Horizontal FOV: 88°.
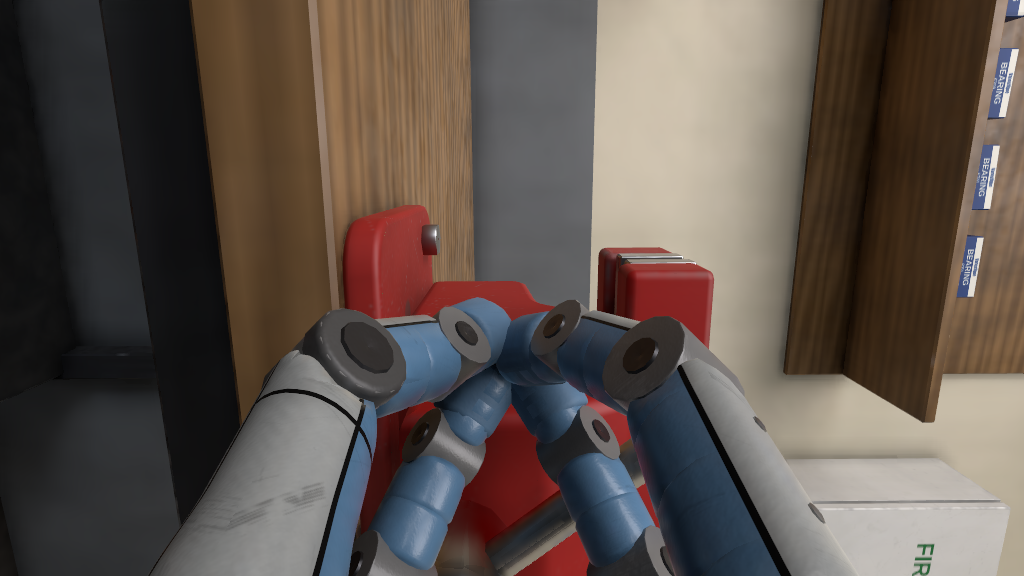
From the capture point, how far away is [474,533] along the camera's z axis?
0.432ft

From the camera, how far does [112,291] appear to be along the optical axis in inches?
36.06

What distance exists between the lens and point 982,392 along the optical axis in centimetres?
96.6

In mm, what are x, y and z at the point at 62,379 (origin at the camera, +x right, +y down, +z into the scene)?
(-751, 153, 885)

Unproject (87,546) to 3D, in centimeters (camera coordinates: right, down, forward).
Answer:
(-81.7, 49.8, 102.0)

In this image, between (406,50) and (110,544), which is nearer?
(406,50)

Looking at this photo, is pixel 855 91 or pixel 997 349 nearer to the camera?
pixel 855 91

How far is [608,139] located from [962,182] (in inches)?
18.76

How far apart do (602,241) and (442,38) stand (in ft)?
1.625

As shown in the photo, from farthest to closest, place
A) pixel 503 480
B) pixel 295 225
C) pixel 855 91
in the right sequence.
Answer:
pixel 855 91 > pixel 295 225 > pixel 503 480

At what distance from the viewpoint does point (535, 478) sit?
14.6 centimetres

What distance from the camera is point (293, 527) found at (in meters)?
0.049

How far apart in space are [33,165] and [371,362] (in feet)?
3.492

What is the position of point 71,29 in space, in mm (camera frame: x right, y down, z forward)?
(-689, -404, 828)

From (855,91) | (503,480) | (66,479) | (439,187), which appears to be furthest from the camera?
(66,479)

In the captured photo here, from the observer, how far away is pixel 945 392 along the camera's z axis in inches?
38.01

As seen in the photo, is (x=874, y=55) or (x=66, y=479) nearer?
(x=874, y=55)

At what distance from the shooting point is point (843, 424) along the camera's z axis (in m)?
0.977

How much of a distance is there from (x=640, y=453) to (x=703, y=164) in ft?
2.936

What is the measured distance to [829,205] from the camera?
2.886ft

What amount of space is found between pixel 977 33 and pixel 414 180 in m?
0.768

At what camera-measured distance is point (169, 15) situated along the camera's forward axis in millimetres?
193

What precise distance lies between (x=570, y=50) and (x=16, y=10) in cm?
86.4
